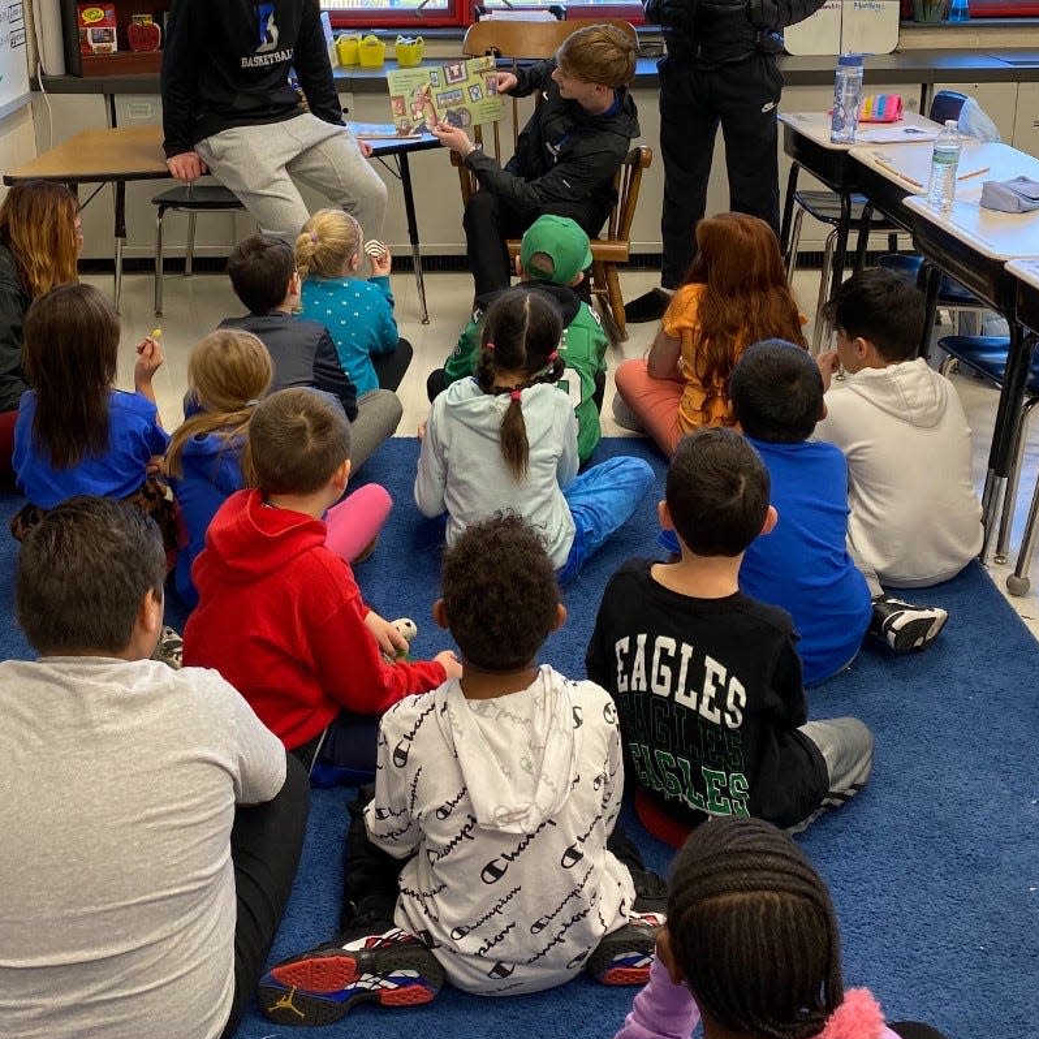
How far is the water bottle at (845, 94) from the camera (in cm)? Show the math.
Edges: (850, 54), (843, 143)
Actual span ≈ 27.9 cm
Span in the image = √((850 - 843)² + (143 - 54)²) = 89 px
Focal length ≈ 1510 px
Depth = focal length × actual span / span in the image = 1510 × 27.9 / 89 = 473.4 cm
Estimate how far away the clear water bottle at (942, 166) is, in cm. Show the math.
Edges: (950, 120), (938, 210)
Actual span ≈ 23.9 cm
Span in the image = √((950 - 938)² + (210 - 120)²) = 91 px
Depth = focal length × actual span / span in the image = 1510 × 23.9 / 91 = 396.6 cm
